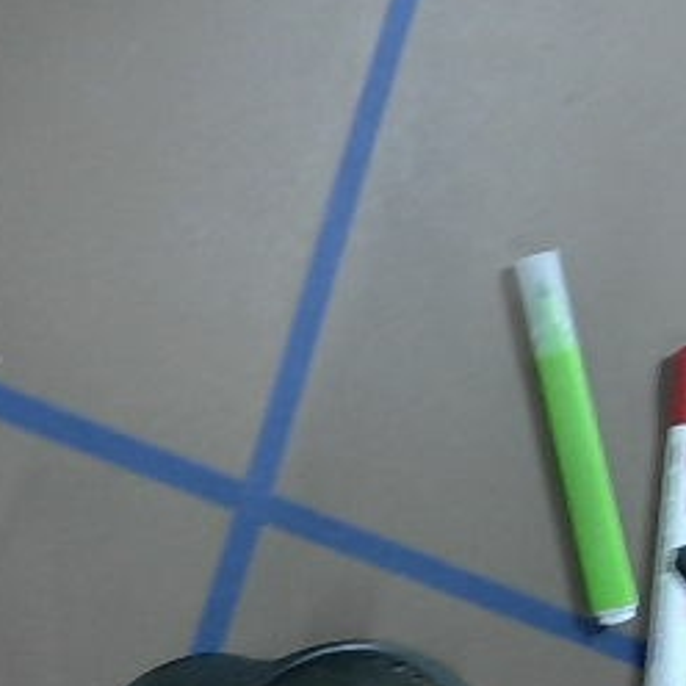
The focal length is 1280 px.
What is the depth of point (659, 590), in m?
0.468
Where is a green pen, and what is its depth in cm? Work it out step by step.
Pixel: (596, 524)
Endpoints: (535, 256), (618, 623)
Apparent size = √((618 − 535)² + (623 − 256)²) = 376 px
Physical size ≈ 13.4 cm
Depth = focal length × physical size ÷ apparent size = 1280 × 13.4 ÷ 376 = 45.6 cm
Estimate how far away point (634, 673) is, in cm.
46.4
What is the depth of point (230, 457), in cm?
40.1
